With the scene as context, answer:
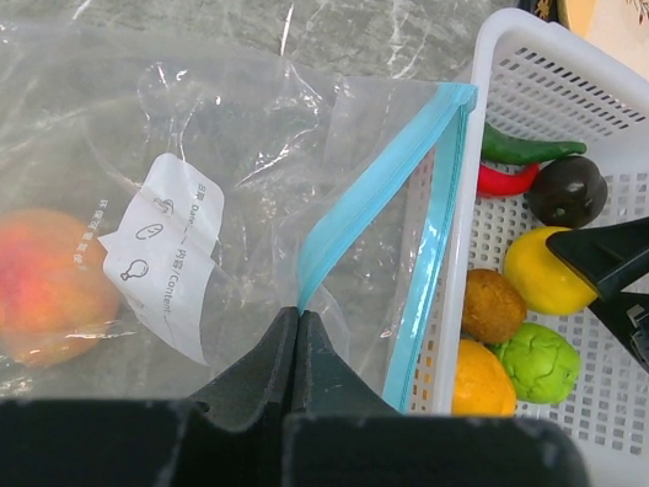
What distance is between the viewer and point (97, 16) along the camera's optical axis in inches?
11.18

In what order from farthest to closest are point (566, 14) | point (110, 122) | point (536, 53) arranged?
1. point (566, 14)
2. point (536, 53)
3. point (110, 122)

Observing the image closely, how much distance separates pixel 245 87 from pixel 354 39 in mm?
103

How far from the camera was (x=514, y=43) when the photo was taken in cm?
32.9

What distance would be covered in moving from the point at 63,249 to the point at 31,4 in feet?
0.45

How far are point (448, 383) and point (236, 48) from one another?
0.25 m

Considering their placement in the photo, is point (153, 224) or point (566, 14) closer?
point (153, 224)

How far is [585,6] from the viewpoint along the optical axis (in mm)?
508

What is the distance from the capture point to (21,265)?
0.26 metres

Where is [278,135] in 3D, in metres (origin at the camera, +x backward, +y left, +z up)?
(-0.340, 0.032, 0.075)

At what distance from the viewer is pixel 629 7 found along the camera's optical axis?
550 mm

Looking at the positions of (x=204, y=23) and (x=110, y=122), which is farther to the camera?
(x=204, y=23)

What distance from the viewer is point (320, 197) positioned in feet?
1.17

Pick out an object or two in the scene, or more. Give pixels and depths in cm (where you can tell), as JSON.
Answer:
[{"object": "zipper", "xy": [433, 236]}, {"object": "zip-top bag", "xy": [176, 126], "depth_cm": 30.5}, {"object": "basket", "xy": [618, 113], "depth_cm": 40.5}]

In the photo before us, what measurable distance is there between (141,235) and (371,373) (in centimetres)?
20.0

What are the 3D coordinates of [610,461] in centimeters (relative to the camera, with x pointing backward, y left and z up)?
(-40.7, -24.8, -18.9)

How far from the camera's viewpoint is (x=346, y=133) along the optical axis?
366 millimetres

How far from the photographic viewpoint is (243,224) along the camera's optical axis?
1.075 feet
